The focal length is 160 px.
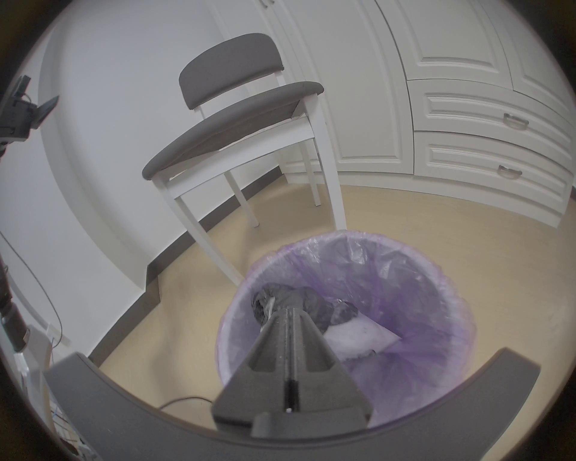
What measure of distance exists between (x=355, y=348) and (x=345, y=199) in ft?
2.153

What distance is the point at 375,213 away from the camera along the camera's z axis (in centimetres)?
55.6

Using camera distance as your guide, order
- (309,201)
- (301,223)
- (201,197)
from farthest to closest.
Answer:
(201,197)
(309,201)
(301,223)

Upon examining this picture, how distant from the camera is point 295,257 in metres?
0.209

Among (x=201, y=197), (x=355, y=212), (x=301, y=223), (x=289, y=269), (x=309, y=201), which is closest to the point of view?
(x=289, y=269)

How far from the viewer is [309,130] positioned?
235 mm

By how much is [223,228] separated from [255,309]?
83.3cm

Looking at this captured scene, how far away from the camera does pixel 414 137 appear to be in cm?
41.9

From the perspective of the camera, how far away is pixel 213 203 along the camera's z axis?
37.95 inches

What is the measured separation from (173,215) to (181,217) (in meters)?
0.660

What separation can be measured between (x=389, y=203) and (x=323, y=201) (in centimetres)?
30.4

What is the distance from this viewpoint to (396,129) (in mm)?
448

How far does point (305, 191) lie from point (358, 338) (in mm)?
835

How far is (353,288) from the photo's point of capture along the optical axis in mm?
196

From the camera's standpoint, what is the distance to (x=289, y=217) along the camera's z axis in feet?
2.433

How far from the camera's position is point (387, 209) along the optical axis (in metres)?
0.547

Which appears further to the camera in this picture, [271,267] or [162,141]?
[162,141]

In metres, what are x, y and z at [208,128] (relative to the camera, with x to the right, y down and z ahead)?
(-0.125, -0.161, 0.202)

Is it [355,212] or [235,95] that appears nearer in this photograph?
[355,212]

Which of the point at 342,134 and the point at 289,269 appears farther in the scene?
the point at 342,134

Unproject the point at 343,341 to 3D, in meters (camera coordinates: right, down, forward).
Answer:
(0.067, 0.132, 0.156)

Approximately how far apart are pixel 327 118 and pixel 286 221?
1.686ft

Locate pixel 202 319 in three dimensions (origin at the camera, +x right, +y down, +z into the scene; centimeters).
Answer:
(-28.5, 29.7, 43.9)
